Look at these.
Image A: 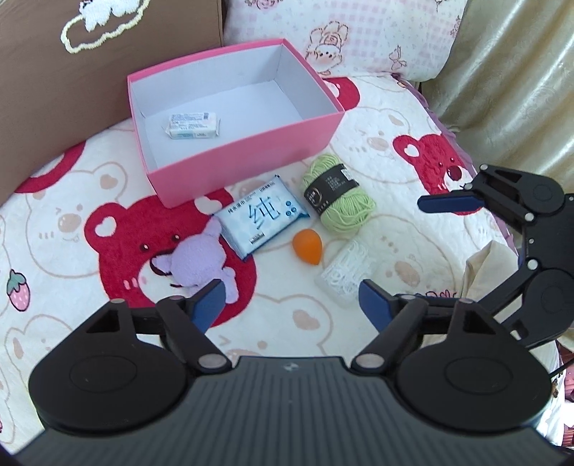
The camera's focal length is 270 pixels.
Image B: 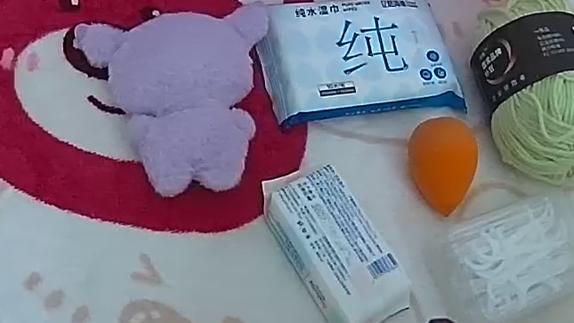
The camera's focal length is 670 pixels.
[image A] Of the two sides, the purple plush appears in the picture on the left.
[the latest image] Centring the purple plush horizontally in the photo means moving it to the right.
